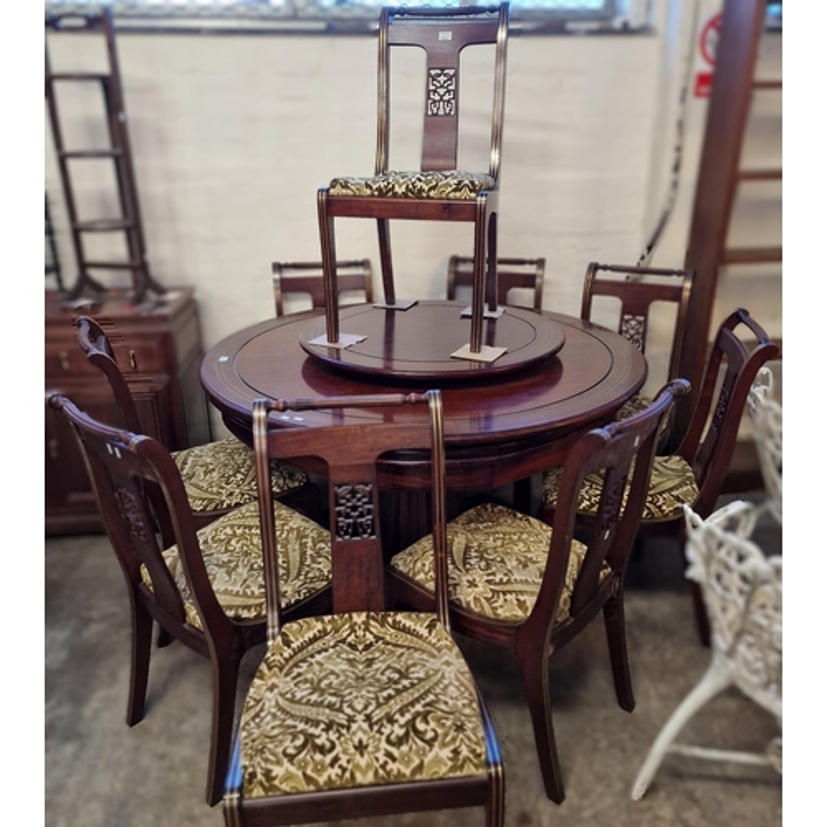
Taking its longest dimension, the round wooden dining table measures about 111 centimetres.
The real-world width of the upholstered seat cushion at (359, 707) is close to 48 centimetres.
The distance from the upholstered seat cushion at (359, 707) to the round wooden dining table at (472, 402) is 83 centimetres.
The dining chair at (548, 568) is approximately 46 centimetres in width.
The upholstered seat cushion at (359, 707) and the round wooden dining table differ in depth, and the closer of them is the upholstered seat cushion.
